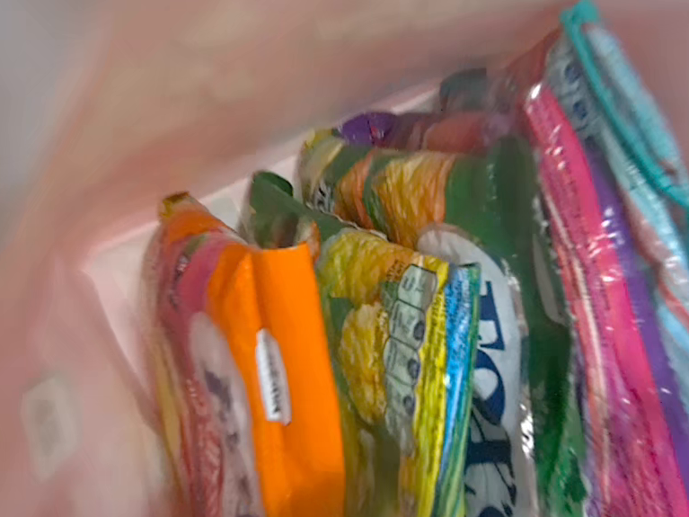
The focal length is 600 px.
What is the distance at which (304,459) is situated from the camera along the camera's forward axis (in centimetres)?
15.1

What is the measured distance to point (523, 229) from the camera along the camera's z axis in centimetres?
17.2

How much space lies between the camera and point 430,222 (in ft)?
0.582

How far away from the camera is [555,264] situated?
0.171 metres

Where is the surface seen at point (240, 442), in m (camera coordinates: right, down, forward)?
(-0.028, 0.045, 0.158)

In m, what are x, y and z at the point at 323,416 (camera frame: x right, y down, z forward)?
(-0.006, 0.037, 0.152)

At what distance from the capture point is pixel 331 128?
236 millimetres

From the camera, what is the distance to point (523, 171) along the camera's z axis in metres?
0.173

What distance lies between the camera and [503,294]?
0.538ft

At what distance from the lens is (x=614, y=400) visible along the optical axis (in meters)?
0.172

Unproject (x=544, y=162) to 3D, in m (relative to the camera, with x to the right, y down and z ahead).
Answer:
(0.056, -0.026, 0.172)

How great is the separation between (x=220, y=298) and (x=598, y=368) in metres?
0.106

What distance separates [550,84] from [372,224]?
0.067 meters

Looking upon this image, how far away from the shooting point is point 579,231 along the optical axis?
17.0cm
